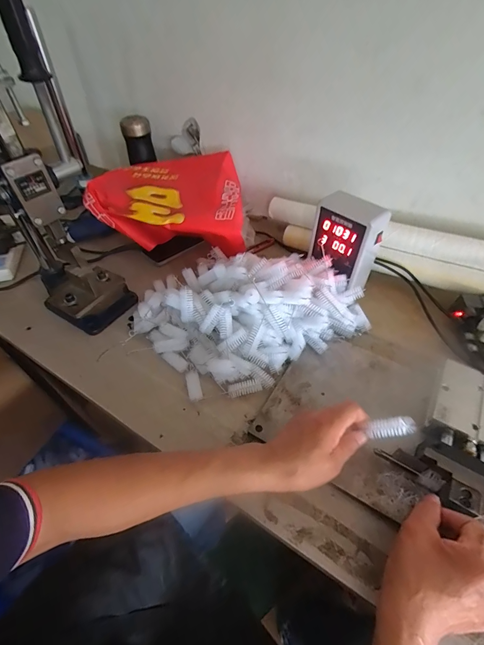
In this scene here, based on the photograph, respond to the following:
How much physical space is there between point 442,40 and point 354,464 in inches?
25.10

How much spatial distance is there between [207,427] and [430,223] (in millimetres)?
601

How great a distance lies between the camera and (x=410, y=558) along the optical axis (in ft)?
0.956

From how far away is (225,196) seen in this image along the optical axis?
0.662m

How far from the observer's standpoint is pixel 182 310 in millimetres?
507

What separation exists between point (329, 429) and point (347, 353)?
0.685 ft

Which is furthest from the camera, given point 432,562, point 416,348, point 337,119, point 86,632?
point 337,119

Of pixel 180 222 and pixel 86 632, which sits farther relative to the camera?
pixel 180 222

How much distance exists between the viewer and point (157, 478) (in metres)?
0.332

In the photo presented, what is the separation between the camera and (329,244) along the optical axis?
56.1 centimetres

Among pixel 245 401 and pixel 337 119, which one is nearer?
pixel 245 401

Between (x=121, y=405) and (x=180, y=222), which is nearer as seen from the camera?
(x=121, y=405)

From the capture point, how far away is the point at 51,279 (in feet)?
2.052

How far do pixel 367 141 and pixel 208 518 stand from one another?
73.4cm

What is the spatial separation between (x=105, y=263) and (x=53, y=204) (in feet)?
0.892

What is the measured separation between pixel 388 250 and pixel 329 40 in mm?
370

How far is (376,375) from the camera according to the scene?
491mm

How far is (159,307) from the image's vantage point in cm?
57.9

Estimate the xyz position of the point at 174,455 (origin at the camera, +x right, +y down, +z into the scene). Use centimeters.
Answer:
(-7.7, 15.3, 35.8)

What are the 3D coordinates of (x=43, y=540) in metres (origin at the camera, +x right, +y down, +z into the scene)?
(-0.193, 0.212, 0.302)

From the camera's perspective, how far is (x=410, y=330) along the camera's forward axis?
0.571 meters

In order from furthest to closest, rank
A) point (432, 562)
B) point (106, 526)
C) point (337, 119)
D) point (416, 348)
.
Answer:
1. point (337, 119)
2. point (416, 348)
3. point (106, 526)
4. point (432, 562)

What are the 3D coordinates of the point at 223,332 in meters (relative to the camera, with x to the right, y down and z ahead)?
(-0.028, 0.015, 0.483)
